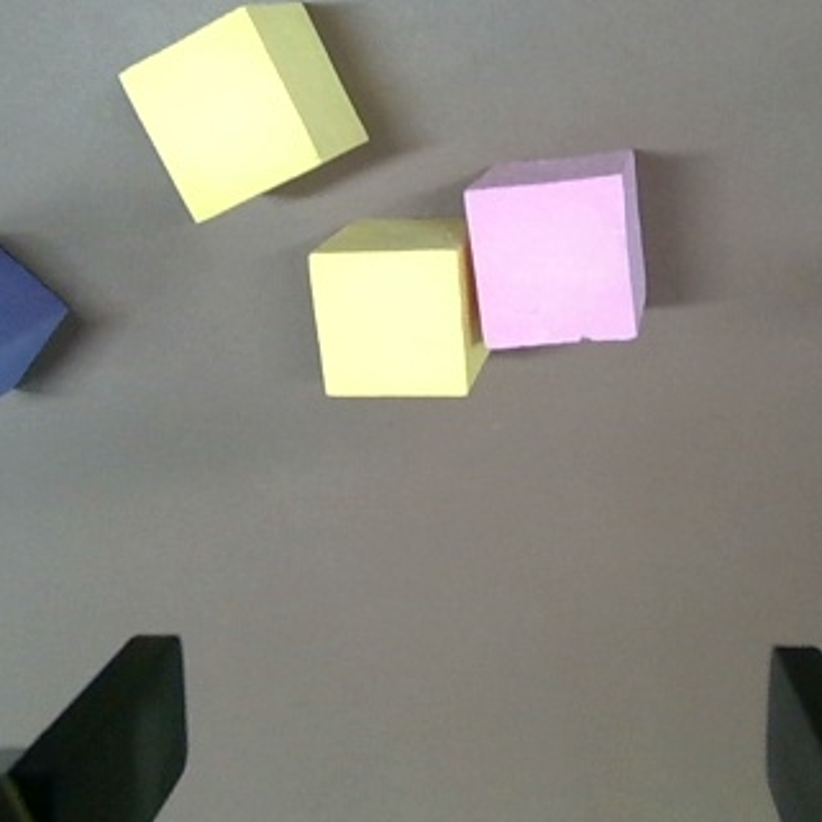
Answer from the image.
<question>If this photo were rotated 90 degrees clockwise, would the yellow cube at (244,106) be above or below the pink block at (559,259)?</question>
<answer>above</answer>
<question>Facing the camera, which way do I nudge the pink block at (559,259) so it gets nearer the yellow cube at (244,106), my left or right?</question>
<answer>right</answer>
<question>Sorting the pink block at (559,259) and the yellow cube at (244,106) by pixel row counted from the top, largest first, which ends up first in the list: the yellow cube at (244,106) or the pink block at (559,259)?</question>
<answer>the pink block</answer>
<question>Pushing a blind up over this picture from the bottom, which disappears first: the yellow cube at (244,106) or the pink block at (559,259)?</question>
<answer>the pink block</answer>
